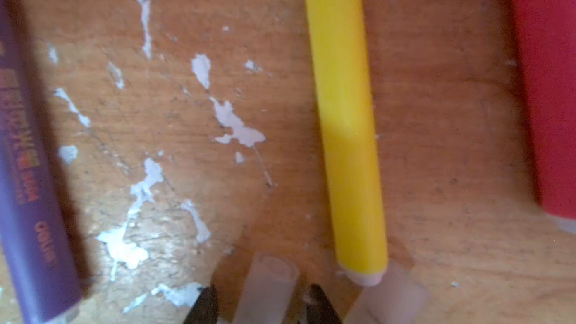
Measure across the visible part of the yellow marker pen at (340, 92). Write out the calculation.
Actual span ≈ 1.5 cm
Edges: (317, 95), (370, 90)
Span in pixels = √((370 - 317)² + (95 - 90)²) = 53 px
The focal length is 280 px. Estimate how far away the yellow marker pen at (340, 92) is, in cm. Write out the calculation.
Distance from the camera = focal length × actual span / span in pixels = 280 × 1.5 / 53 = 7.9 cm
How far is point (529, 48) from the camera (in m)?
0.082
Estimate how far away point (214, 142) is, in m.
0.091
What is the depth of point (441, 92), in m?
0.089
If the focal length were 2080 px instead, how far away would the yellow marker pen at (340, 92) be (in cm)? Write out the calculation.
Distance from the camera = focal length × actual span / span in pixels = 2080 × 1.5 / 53 = 58.9 cm
